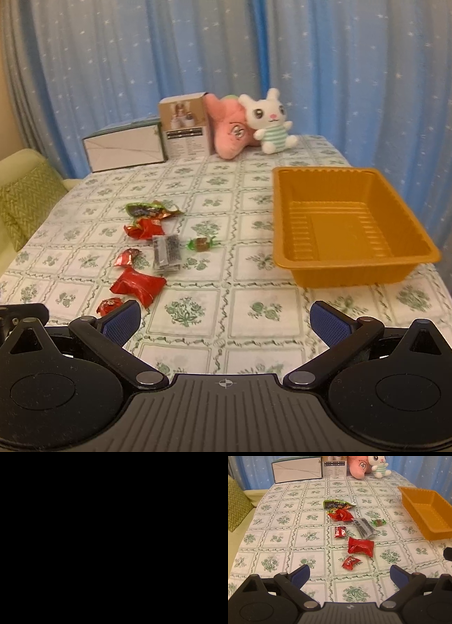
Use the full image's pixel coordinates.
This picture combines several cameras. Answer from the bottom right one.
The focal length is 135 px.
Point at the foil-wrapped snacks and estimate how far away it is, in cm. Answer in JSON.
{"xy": [360, 546], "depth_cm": 30.9}
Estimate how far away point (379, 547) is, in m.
0.346
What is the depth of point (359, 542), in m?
0.316
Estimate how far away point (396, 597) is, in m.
0.065
